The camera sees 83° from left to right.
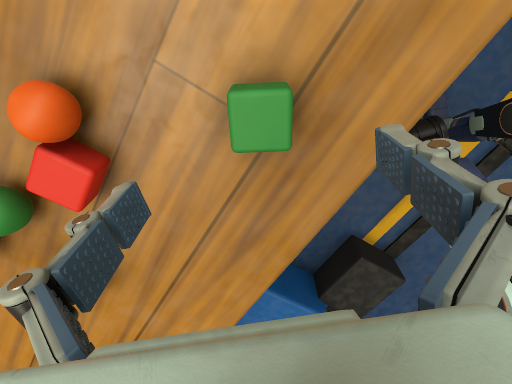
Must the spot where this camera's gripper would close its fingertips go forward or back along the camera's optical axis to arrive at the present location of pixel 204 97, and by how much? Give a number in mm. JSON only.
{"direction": "forward", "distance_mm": 131}

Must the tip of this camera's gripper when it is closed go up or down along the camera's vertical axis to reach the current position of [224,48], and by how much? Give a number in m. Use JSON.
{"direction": "up", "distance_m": 0.127}

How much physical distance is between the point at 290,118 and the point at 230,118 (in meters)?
0.055

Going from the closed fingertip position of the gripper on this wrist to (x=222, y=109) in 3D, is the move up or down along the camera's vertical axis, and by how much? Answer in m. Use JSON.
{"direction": "up", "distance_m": 0.077}

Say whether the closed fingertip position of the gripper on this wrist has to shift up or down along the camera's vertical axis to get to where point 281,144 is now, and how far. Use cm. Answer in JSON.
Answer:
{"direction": "up", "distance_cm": 3.5}

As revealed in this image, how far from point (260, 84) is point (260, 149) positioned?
0.203ft

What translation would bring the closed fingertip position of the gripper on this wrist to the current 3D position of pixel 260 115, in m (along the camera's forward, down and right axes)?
(0.095, -0.059, 0.005)

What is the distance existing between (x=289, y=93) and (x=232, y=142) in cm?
6.9

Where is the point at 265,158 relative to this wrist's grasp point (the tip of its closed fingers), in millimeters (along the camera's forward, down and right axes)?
(163, -28, 12)

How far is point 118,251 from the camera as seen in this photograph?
0.145 meters

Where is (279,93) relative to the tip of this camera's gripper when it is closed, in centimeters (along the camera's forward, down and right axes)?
(8.6, -7.6, 2.2)

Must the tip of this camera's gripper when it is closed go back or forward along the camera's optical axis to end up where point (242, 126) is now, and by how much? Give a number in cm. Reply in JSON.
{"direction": "forward", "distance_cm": 10.0}

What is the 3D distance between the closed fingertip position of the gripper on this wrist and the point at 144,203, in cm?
6.9

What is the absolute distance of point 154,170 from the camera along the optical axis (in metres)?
0.342

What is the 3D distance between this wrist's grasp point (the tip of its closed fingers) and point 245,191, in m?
0.185

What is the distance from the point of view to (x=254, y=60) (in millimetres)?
284

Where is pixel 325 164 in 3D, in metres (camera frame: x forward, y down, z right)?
(0.336, -0.032, 0.081)

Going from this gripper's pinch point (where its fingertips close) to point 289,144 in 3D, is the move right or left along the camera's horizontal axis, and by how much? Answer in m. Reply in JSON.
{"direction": "right", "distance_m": 0.033}

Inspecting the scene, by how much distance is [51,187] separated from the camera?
11.95 inches

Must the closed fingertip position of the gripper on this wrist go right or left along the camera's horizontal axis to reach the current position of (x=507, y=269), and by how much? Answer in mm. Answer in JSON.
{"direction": "right", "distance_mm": 65}
